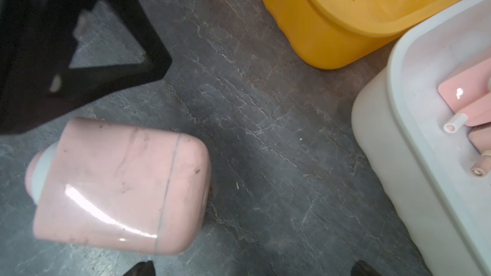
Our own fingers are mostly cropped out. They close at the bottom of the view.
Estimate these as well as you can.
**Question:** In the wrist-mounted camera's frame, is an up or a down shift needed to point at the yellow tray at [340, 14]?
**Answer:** up

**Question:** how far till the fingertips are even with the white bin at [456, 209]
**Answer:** about 33 mm

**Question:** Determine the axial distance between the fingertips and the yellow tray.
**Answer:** about 97 mm

